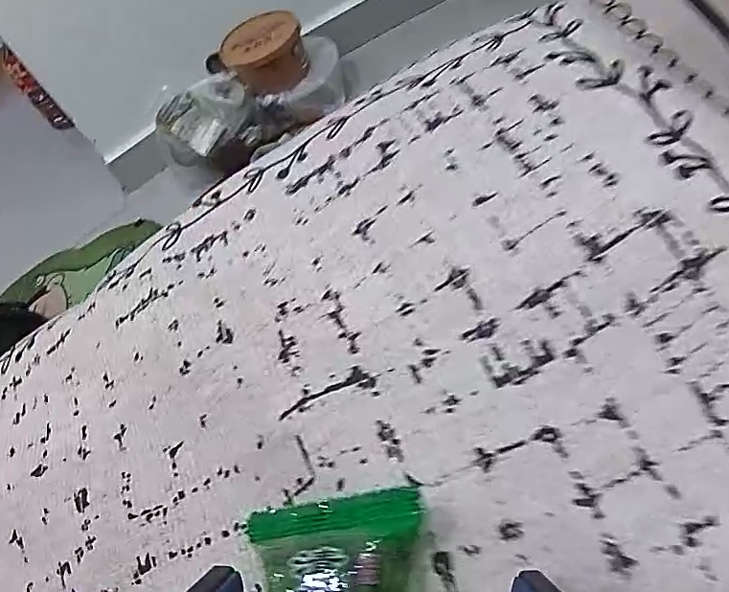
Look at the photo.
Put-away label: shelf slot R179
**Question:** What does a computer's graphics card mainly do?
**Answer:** Renders images for the display.

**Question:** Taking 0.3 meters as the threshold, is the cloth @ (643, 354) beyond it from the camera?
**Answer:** no

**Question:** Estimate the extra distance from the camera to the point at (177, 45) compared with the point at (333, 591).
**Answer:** around 1.023 meters

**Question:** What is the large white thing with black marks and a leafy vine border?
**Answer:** A patterned cloth.

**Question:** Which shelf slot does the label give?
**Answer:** R179

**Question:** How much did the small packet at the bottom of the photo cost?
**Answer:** Can't tell from the photo.

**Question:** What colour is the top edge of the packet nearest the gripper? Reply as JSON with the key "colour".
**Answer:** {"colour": "green"}

